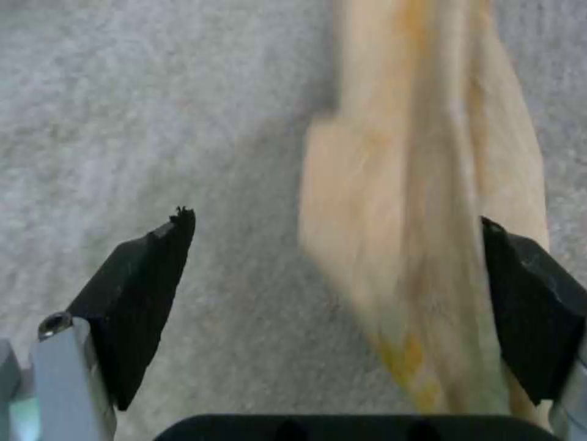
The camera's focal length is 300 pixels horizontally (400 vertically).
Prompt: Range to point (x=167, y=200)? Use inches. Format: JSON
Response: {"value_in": 6.8}

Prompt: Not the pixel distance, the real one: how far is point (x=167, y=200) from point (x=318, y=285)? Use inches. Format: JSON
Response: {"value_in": 3.7}

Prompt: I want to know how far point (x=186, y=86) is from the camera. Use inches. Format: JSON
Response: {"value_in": 7.5}

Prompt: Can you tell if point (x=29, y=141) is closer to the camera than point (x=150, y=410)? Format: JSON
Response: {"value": false}

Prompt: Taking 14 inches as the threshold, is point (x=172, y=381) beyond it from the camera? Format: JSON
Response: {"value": false}

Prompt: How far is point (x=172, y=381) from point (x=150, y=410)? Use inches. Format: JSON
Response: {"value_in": 0.6}

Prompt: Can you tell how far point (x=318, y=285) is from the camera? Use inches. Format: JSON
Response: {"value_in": 6.3}

